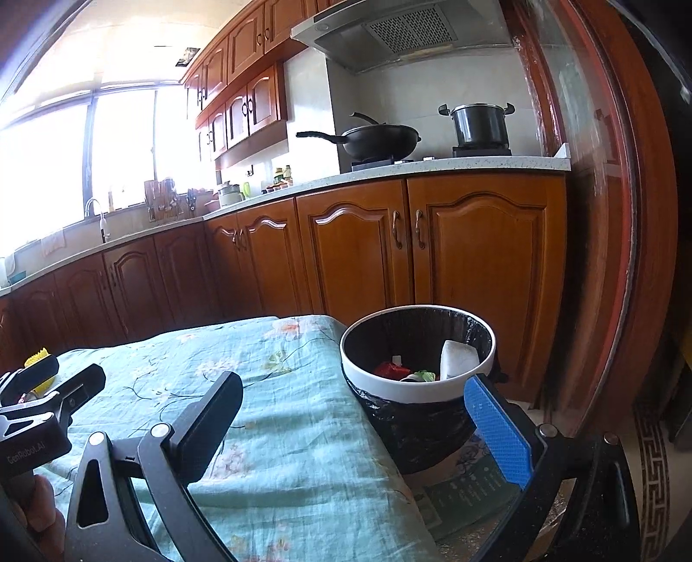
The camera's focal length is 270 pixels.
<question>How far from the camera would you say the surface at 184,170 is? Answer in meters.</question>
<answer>1.757 m</answer>
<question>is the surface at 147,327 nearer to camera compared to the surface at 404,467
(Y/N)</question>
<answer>N</answer>
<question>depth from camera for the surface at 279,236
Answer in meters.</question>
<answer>1.077 m</answer>
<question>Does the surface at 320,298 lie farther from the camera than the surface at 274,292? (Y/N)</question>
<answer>N</answer>
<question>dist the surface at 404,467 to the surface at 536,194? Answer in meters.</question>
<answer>0.640 m</answer>
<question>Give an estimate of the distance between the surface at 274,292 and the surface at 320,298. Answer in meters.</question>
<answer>0.295 m</answer>
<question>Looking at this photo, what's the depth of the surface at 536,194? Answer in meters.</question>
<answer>0.501 m</answer>
